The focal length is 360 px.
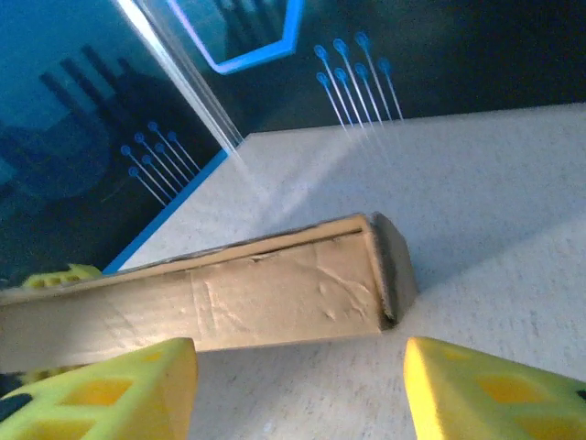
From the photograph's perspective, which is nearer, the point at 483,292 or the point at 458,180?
the point at 483,292

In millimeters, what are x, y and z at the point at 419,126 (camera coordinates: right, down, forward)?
(169, -131, 481)

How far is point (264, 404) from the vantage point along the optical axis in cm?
30.4

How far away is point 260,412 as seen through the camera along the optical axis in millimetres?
301

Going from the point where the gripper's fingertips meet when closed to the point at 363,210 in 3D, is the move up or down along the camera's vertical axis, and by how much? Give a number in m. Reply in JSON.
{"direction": "up", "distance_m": 0.050}

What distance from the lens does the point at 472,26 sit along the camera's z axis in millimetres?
373

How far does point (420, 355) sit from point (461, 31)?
41.4 centimetres

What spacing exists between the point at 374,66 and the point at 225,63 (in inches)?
11.94

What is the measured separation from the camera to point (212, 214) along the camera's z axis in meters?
0.599

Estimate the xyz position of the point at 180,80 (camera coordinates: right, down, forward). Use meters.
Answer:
(-0.228, -0.288, 0.717)

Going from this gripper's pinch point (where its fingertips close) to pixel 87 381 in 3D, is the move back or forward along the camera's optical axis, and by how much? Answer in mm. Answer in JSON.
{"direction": "back", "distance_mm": 22}

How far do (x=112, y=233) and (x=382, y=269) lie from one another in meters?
0.656

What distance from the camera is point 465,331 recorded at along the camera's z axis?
264mm

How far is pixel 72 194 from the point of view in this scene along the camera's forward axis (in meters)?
0.631

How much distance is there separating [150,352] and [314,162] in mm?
491

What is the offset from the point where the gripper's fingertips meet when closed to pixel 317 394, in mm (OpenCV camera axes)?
(17, 103, 195)

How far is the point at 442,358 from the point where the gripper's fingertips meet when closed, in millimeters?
35

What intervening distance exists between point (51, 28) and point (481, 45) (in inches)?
25.36

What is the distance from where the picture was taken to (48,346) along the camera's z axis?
0.235 m

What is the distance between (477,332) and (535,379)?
8.57 inches

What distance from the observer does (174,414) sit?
79mm

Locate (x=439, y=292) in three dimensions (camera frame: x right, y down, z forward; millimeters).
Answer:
(120, 57, 297)

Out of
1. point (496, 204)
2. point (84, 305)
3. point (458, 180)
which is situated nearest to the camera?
point (84, 305)

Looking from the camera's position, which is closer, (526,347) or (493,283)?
(526,347)

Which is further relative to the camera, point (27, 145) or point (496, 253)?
point (27, 145)

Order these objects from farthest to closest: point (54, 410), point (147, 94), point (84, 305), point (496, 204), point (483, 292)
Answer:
point (147, 94) > point (496, 204) > point (483, 292) > point (84, 305) > point (54, 410)

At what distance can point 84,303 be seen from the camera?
220 millimetres
